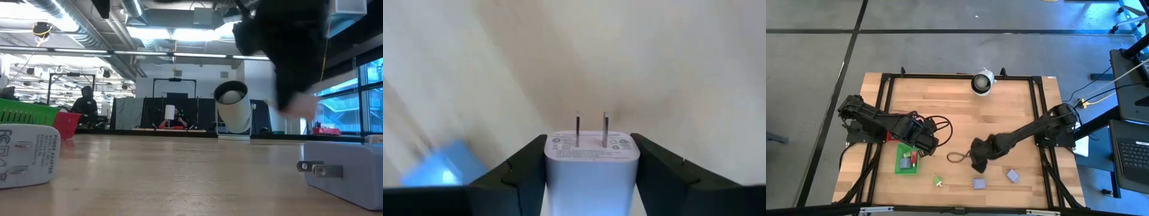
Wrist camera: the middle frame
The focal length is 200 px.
depth order the lavender charger at <588, 166> vs point <532, 138> - farther ... point <532, 138>
straight-line distance the lavender charger at <588, 166> to point <473, 116> ... 12.0cm
point <450, 26> camera depth ... 15.0cm
